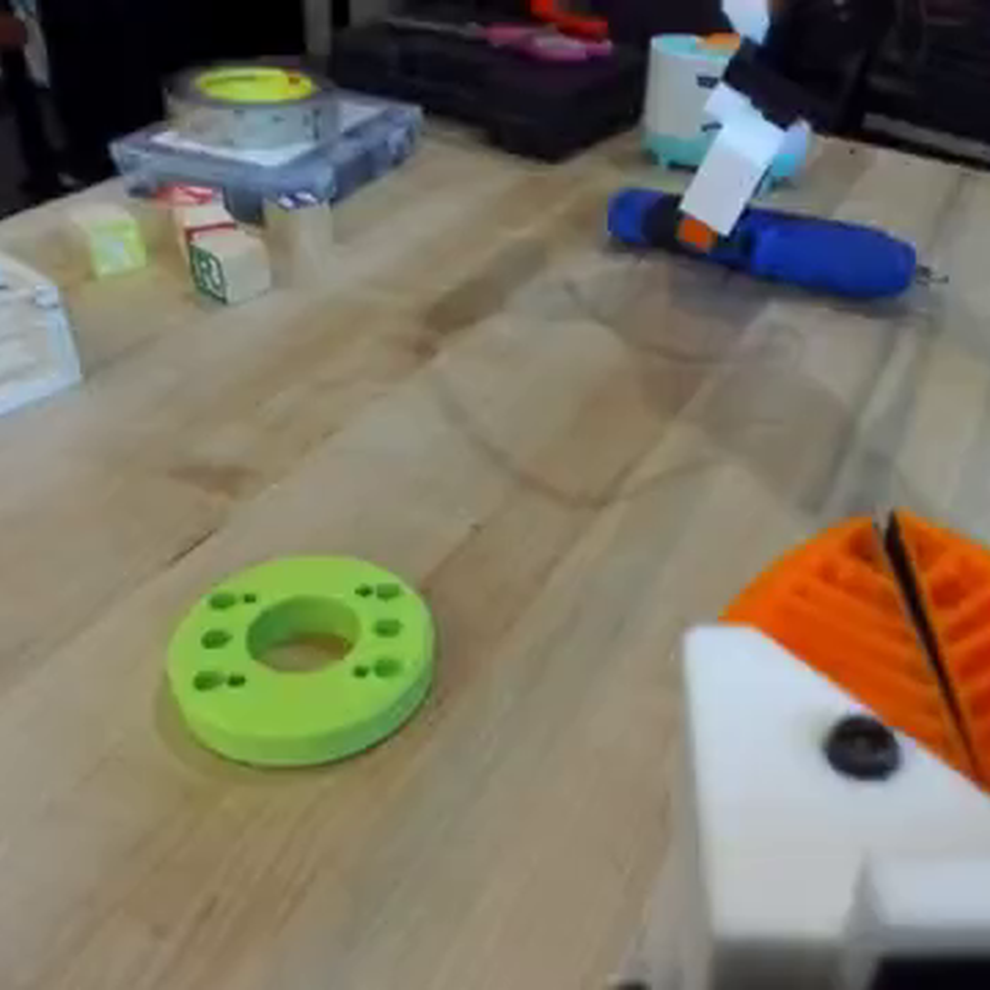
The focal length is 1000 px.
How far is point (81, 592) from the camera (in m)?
0.39
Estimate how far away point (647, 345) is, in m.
0.59
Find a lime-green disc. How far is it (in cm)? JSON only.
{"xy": [270, 716], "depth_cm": 32.4}
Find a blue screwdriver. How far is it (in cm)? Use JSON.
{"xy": [845, 259], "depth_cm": 63.4}
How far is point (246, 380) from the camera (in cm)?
51.4
